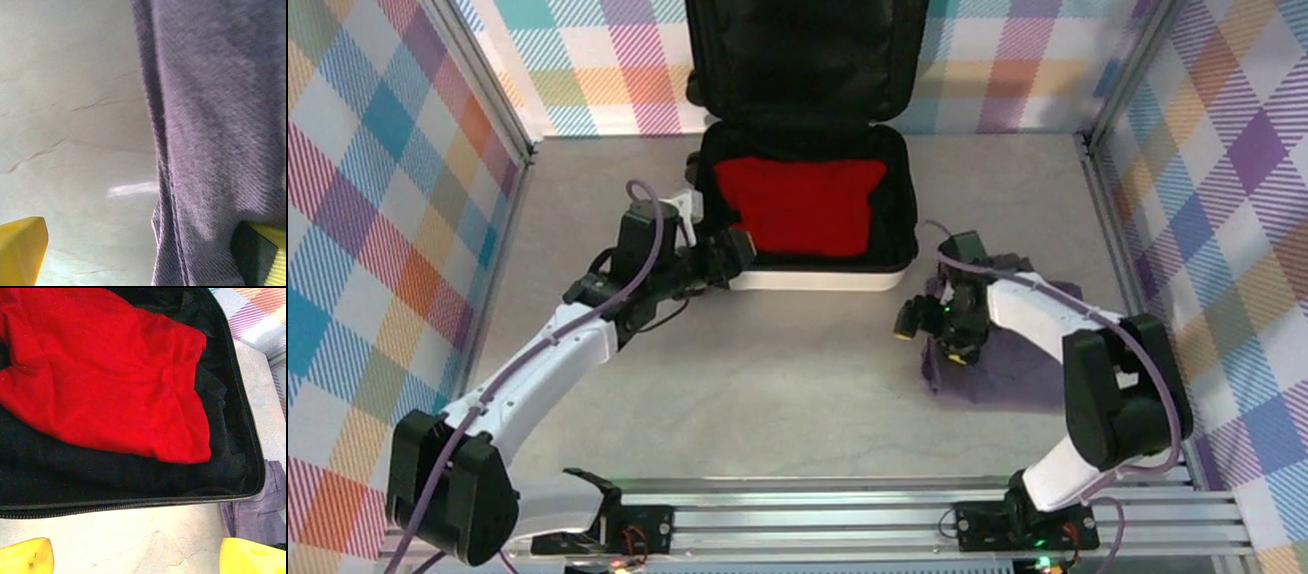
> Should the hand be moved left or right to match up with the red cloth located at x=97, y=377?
Left
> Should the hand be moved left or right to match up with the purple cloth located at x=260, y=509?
Right
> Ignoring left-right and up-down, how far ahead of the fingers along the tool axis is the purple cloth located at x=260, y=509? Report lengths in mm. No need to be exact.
304 mm
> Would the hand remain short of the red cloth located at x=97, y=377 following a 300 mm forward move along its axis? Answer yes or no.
No
